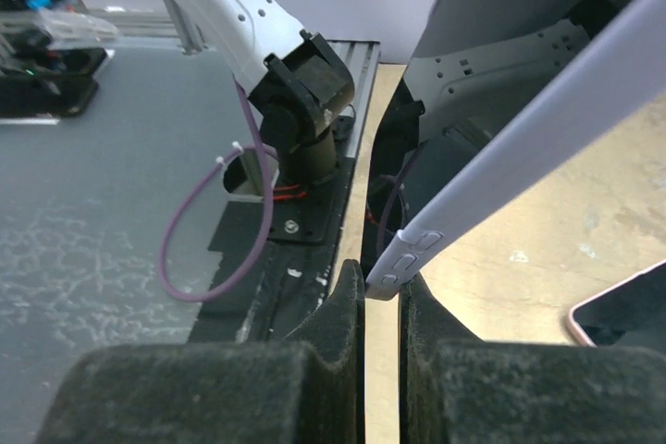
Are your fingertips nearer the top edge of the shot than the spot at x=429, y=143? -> No.
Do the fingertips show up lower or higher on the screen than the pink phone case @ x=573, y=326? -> The fingertips are higher in the image.
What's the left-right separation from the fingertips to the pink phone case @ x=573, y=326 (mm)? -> Roughly 158mm right.
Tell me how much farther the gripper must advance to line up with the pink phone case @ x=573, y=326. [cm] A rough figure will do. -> 7cm.
